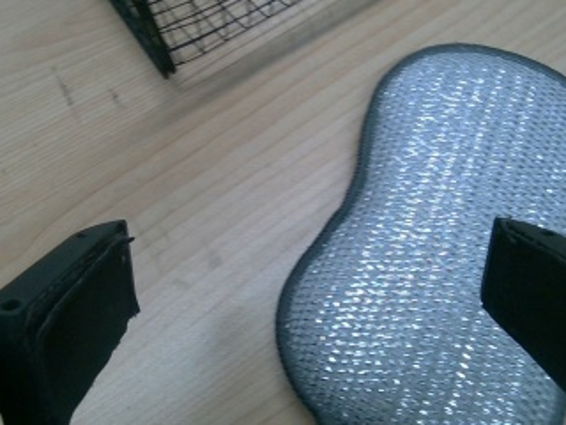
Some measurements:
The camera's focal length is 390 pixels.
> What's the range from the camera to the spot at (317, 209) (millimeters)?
167
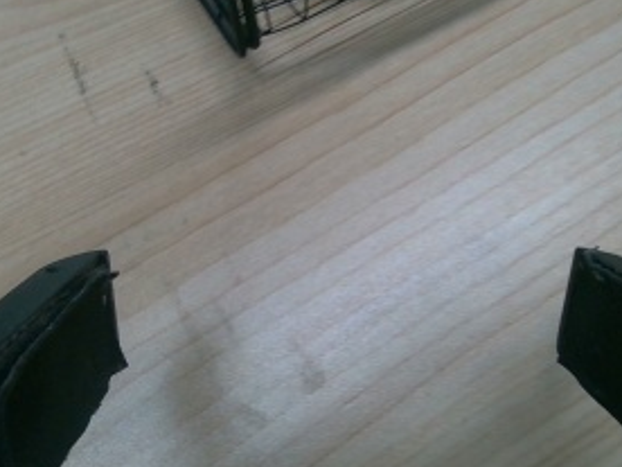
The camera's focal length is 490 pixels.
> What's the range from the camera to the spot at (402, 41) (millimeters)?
152
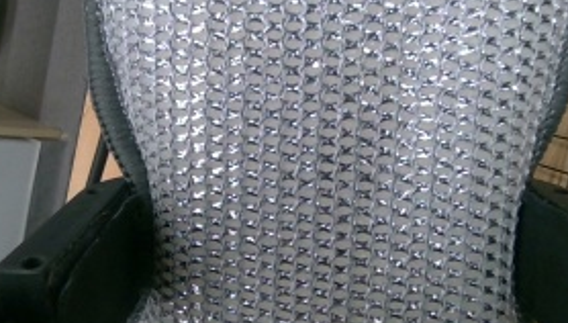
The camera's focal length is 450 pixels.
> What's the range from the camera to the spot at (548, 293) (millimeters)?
77
